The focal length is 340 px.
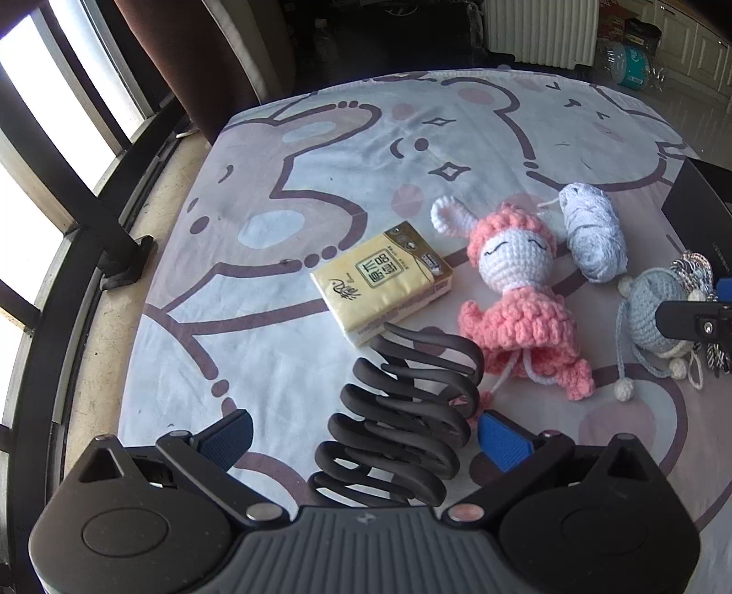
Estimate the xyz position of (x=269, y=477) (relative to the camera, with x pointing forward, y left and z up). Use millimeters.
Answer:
(185, 57, -86)

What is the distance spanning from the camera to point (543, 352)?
16.7 centimetres

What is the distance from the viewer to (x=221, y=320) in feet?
0.81

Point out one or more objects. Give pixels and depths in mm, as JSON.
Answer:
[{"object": "brown curtain", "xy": [183, 69], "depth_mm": 319}, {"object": "bear-print sheet", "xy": [320, 151], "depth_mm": 322}, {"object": "black wavy rack", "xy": [403, 411], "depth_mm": 145}, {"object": "yellow tissue pack", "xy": [382, 281], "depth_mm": 200}, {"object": "pale blue yarn ball", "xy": [593, 238], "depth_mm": 174}, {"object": "pink crochet bunny", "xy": [517, 293], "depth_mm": 171}]

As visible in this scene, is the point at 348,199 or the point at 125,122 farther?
the point at 125,122

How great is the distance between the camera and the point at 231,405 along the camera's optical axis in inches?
8.34

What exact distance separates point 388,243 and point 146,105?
1.830 ft

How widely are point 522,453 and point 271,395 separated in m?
0.16

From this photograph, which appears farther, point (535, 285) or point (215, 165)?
point (215, 165)

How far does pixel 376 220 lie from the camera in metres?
0.25

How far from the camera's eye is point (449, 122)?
1.035 ft

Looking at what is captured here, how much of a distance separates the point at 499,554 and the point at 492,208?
0.25 m

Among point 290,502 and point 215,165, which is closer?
point 290,502

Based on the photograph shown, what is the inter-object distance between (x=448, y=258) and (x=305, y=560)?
214mm

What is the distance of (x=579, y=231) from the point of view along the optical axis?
187 mm

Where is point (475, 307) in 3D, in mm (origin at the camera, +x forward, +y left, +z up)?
(190, -64, 15)

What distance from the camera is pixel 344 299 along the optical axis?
0.655 feet

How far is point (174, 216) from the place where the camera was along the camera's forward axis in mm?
430
